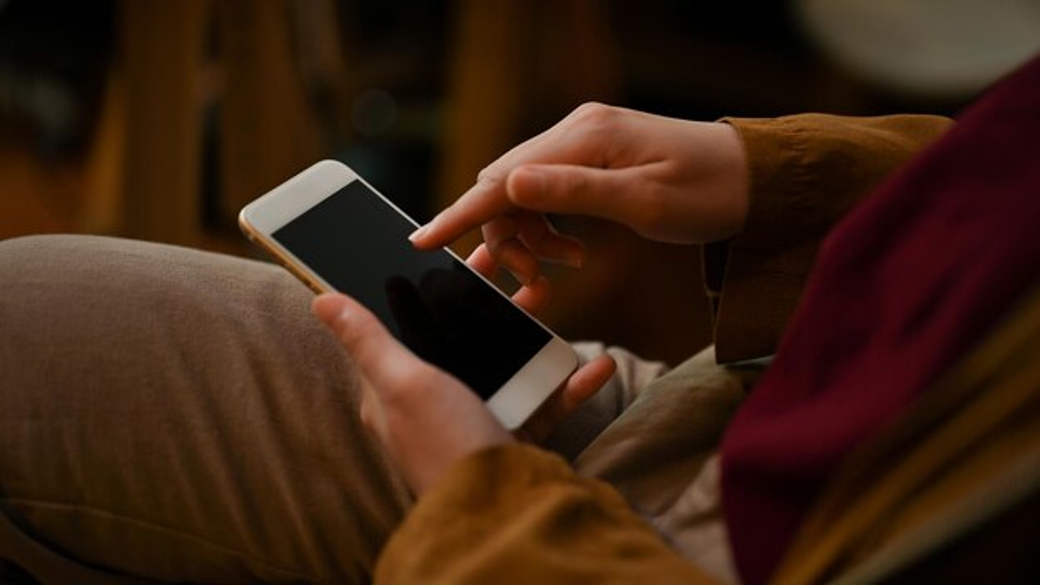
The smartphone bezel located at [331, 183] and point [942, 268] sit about twenty-four centimetres from each other.
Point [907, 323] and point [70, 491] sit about twenty-nine centimetres from each other.
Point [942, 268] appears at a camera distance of fifty centimetres.
